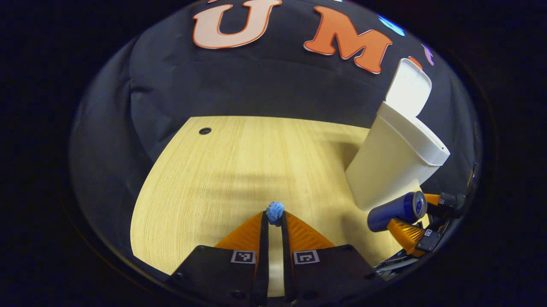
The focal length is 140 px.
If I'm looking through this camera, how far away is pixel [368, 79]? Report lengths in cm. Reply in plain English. The z-distance from the camera to pixel [368, 79] is 38 cm.
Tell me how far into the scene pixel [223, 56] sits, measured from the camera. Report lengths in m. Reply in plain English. From the lens, pixel [223, 56] is about 0.32 m away.
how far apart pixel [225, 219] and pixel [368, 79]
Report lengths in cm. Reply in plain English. Measured in 3D, the distance from pixel [225, 219] to pixel [368, 79] is 72 cm.
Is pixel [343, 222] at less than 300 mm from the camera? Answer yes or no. Yes
